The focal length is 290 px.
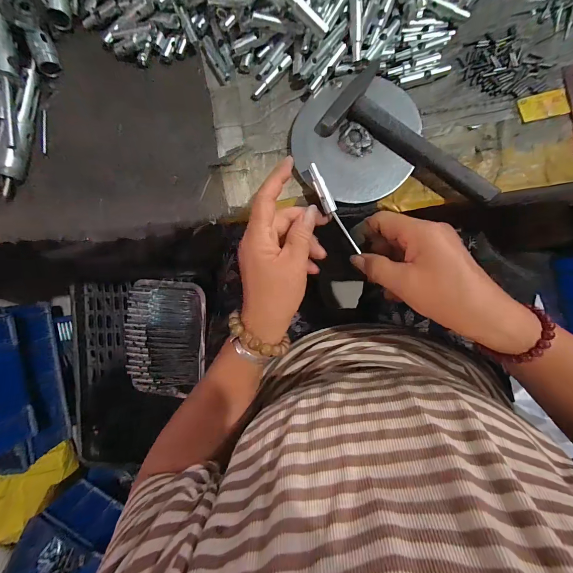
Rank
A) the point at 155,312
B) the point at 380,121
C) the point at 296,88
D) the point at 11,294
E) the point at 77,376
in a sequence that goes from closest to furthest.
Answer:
the point at 380,121 < the point at 296,88 < the point at 155,312 < the point at 77,376 < the point at 11,294

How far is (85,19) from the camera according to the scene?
32.6 centimetres

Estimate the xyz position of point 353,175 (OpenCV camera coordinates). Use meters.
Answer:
(0.067, -0.110, 0.292)

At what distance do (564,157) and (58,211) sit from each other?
52.9cm

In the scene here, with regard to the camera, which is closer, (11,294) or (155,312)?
(155,312)

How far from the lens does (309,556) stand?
0.176 metres

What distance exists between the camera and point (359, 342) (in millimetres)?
372

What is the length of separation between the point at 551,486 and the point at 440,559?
9.8 centimetres

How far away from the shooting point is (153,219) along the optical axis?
1.060 ft

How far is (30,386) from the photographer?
702 millimetres

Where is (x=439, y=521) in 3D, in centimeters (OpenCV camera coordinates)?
(9.3, 14.3, 17.9)

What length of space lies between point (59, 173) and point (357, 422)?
1.344ft

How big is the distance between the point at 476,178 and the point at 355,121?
0.415ft

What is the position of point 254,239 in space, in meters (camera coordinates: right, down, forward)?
(-0.029, -0.042, 0.262)

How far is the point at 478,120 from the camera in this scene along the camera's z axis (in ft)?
0.960

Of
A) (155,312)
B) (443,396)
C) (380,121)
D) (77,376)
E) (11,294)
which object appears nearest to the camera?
(443,396)

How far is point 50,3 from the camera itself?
30.9 centimetres

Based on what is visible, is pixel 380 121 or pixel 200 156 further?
pixel 200 156

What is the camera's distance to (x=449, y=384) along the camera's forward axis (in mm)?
261

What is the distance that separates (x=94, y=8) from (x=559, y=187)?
1.707 ft

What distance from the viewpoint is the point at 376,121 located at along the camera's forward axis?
0.283 m

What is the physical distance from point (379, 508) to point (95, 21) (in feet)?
1.737

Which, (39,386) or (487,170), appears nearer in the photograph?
(487,170)
